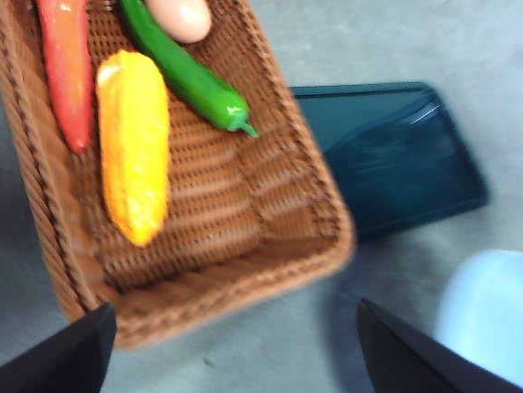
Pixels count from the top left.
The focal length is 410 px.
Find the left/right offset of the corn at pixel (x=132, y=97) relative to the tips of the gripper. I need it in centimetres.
7.0 left
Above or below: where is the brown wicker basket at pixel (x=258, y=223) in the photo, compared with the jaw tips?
Above
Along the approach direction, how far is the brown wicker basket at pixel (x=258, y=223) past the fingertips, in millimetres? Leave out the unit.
203
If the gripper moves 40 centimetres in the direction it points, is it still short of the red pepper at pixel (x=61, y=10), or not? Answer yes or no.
No
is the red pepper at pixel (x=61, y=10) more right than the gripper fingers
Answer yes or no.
No
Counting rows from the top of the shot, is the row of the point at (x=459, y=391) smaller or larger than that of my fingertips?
Larger
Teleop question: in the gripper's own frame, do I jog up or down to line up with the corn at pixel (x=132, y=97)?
up
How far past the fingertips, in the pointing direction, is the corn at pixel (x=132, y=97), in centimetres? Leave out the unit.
17.6
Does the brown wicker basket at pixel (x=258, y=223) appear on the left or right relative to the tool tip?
right
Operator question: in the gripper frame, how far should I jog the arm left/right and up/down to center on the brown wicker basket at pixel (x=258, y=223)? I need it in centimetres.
1.6 right / 5.4 down
